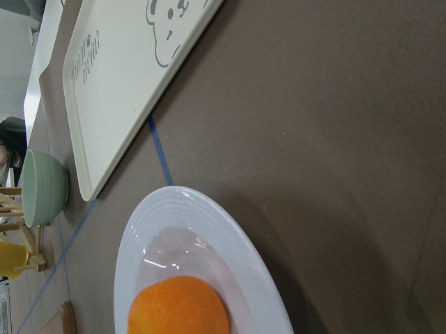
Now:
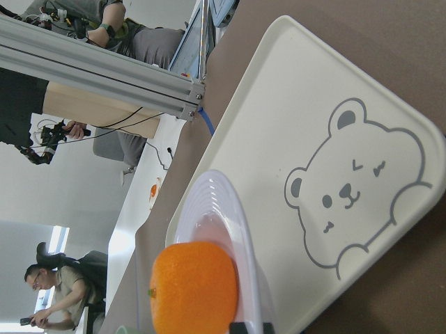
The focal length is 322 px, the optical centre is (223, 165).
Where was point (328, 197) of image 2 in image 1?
[171, 10]
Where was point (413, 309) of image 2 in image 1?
[205, 81]
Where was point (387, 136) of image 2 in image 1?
out of view
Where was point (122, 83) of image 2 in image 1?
out of view
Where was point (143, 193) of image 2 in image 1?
[50, 46]
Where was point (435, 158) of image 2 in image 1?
out of view
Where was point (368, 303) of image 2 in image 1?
[185, 85]
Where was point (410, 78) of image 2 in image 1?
out of view
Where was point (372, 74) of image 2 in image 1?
out of view
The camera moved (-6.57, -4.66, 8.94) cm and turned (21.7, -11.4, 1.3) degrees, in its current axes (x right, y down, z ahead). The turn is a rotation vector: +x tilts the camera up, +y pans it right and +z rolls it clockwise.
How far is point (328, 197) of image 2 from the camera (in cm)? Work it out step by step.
Match in image 1: (171, 10)
Lens distortion: small
With the camera's turn undone = (171, 10) rotated by (-21.7, 11.4, -1.3) degrees = (236, 144)
Shift in x = 236 − 328 = -92 px
Pixels from centre = 236 − 223 = 13 px
Depth = (focal length × move right − pixels from centre × move ahead) / shift = (322 × (-6.57) − 13 × 8.94) / (-92) = (-2115.54 − 116.22) / (-92) = -2231.76 / (-92) = 24.3 cm
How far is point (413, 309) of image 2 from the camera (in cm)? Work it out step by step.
Match in image 1: (205, 81)
Lens distortion: small
With the camera's turn undone = (205, 81) rotated by (-21.7, 11.4, -1.3) degrees = (269, 205)
Shift in x = 269 − 413 = -144 px
Pixels from centre = 269 − 223 = 46 px
Depth = (focal length × move right − pixels from centre × move ahead) / shift = (322 × (-6.57) − 46 × 8.94) / (-144) = (-2115.54 − 411.24) / (-144) = -2526.78 / (-144) = 17.5 cm
